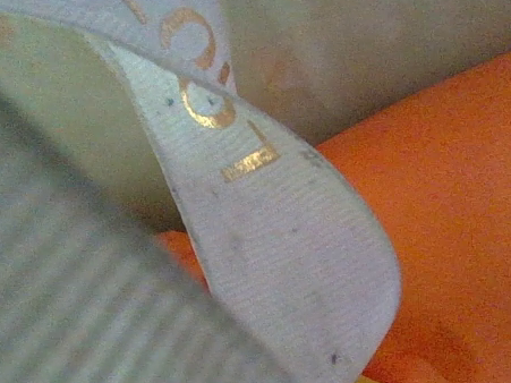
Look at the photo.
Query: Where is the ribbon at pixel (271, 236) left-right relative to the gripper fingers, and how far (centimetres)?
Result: 0.6 to the left
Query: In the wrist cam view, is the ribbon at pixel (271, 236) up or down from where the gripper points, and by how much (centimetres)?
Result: 3.7 up
